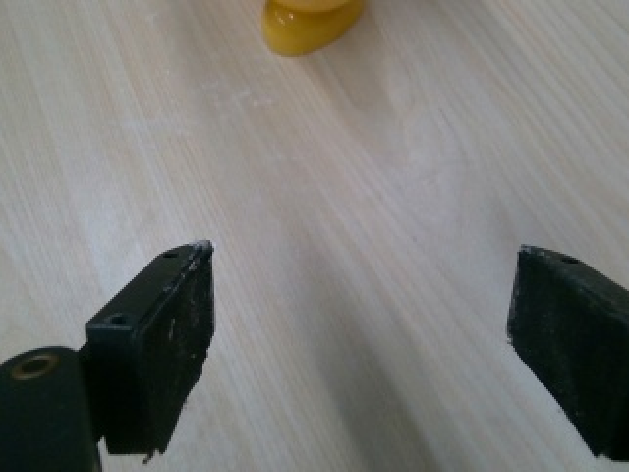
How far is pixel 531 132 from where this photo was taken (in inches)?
6.95

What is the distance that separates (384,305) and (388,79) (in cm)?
9.9

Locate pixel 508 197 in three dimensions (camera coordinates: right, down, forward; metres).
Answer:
(0.077, -0.015, 0.169)

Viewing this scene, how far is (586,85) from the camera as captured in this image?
7.15 inches

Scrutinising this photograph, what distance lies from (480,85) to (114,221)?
165mm

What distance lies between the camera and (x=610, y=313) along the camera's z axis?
67 mm

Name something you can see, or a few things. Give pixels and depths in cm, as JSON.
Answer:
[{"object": "toy box", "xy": [309, 24], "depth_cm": 17.6}]

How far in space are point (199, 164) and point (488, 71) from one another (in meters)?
0.132

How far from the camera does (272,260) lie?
0.547 feet

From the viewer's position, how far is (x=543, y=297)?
0.084 m

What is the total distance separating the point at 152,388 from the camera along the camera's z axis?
6.8cm

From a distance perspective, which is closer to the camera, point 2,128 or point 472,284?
point 472,284

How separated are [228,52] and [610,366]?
0.188m

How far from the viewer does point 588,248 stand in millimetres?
162

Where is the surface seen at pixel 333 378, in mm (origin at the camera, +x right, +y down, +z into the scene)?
(7, 51, 153)

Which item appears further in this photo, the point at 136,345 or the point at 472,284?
the point at 472,284

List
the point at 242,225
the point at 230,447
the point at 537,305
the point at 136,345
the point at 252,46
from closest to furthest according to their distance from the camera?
1. the point at 136,345
2. the point at 537,305
3. the point at 230,447
4. the point at 242,225
5. the point at 252,46

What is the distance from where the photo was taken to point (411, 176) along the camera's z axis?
0.174 metres
